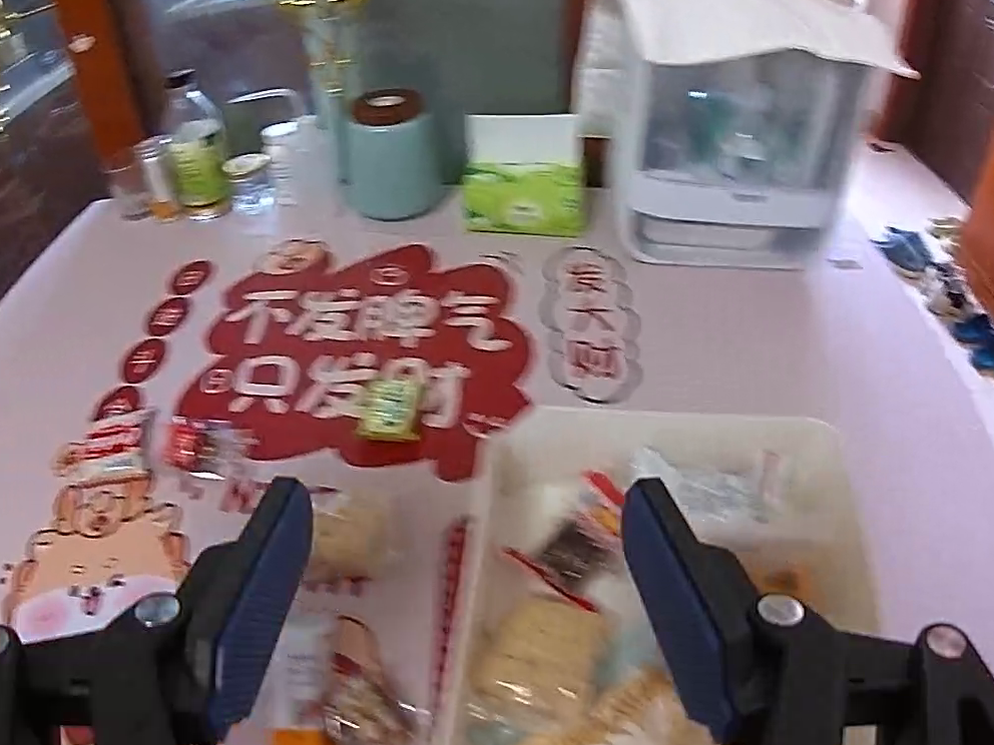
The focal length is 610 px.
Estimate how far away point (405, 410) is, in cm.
48.1
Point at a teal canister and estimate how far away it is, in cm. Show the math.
Pixel: (394, 173)
Edge pixels: (347, 158), (435, 151)
Size in the image = sqrt((435 - 347)^2 + (158 - 151)^2) = 88 px
Real size: about 10.2 cm
Distance from the camera = focal length * real size / size in the image = 610 * 10.2 / 88 = 70.7 cm
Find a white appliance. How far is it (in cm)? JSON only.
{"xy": [727, 92], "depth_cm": 50.5}
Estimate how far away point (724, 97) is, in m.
0.51
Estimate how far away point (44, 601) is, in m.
0.36
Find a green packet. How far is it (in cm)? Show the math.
Pixel: (505, 196)
Edge pixels: (463, 198), (583, 200)
Size in the image = sqrt((583 - 463)^2 + (200 - 198)^2) = 120 px
Real size: about 13.0 cm
Distance from the camera = focal length * real size / size in the image = 610 * 13.0 / 120 = 66.1 cm
